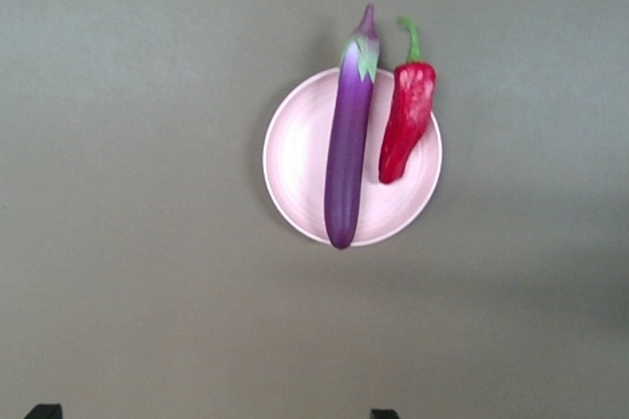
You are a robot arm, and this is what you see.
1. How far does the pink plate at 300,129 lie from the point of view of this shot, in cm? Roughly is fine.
59
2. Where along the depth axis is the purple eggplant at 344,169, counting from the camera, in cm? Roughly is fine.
55
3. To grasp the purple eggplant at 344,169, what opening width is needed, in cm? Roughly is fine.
3
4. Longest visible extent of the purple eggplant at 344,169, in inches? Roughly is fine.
10
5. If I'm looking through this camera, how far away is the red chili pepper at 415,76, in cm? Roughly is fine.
52
